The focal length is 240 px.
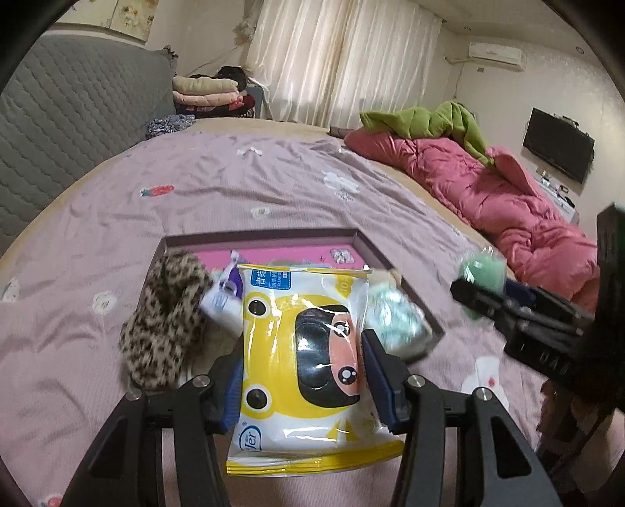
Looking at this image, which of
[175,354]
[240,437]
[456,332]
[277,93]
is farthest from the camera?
[277,93]

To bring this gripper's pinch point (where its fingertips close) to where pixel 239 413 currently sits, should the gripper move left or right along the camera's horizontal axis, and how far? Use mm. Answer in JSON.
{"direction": "left", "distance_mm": 28}

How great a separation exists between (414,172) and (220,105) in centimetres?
140.2

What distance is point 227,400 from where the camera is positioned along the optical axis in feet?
0.232

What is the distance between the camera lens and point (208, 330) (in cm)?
17.0

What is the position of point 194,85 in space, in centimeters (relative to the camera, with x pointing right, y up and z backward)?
(-81.4, 131.5, -115.2)

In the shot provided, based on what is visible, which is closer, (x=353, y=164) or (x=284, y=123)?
(x=353, y=164)

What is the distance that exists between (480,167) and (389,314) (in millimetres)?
919

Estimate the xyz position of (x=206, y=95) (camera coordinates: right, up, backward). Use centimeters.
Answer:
(-73.4, 125.5, -123.5)

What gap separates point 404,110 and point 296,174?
2.335 ft

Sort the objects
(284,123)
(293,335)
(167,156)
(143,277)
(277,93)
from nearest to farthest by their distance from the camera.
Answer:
(293,335) < (143,277) < (167,156) < (284,123) < (277,93)

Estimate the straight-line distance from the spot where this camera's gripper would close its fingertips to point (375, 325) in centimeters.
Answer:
8.2

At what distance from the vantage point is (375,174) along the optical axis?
0.663 meters

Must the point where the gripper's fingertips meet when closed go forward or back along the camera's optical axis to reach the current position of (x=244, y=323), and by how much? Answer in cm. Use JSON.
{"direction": "back", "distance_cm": 2.3}

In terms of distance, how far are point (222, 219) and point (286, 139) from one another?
0.670 meters

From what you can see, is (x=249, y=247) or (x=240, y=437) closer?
(x=240, y=437)

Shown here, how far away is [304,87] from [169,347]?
2.831 metres

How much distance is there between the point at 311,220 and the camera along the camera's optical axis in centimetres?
41.6

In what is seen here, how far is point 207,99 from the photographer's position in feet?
4.086

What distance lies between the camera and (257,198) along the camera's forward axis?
43.6cm

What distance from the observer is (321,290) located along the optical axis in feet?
0.409

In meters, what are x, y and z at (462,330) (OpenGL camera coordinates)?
(0.219, -0.083, -0.288)

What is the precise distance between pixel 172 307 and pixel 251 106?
7.363 ft

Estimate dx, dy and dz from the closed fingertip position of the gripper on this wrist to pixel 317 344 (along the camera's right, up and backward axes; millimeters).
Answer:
(4, 2, 23)

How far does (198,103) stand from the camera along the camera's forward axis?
4.090 ft

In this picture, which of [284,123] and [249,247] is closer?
[249,247]

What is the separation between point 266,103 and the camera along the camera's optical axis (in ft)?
6.897
